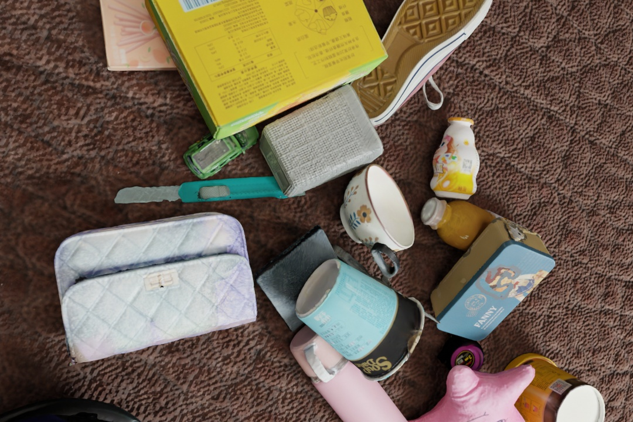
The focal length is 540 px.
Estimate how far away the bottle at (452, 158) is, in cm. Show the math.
Opposite edges: (460, 117), (451, 198)
Physical span ≈ 11.2 cm
Span in the image = √((460 − 451)² + (198 − 117)²) = 81 px
Depth = focal length × physical span / span in the image = 540 × 11.2 / 81 = 74.7 cm
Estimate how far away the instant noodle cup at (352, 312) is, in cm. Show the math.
Opposite edges: (300, 291), (413, 349)
Physical span ≈ 14.8 cm
Span in the image = √((413 − 300)² + (349 − 291)²) = 127 px
Depth = focal length × physical span / span in the image = 540 × 14.8 / 127 = 62.9 cm
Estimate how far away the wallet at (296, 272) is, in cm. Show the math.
Opposite edges: (273, 305), (336, 253)
Physical span ≈ 9.8 cm
Span in the image = √((336 − 273)² + (305 − 253)²) = 82 px
Depth = focal length × physical span / span in the image = 540 × 9.8 / 82 = 64.5 cm
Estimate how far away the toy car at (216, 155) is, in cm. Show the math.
Opposite edges: (188, 168), (255, 127)
Physical span ≈ 9.0 cm
Span in the image = √((255 − 188)² + (168 − 127)²) = 79 px
Depth = focal length × physical span / span in the image = 540 × 9.0 / 79 = 61.5 cm
